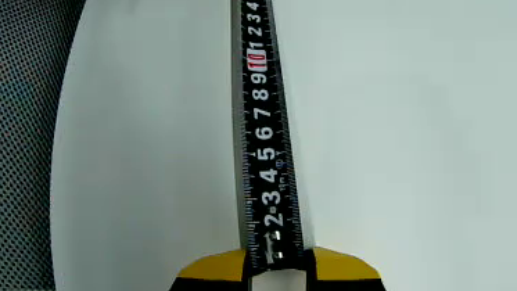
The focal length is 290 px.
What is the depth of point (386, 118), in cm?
14.9
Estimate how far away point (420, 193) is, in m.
0.134
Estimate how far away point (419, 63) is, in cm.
16.1
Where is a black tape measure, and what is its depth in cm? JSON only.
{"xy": [273, 237], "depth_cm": 10.9}
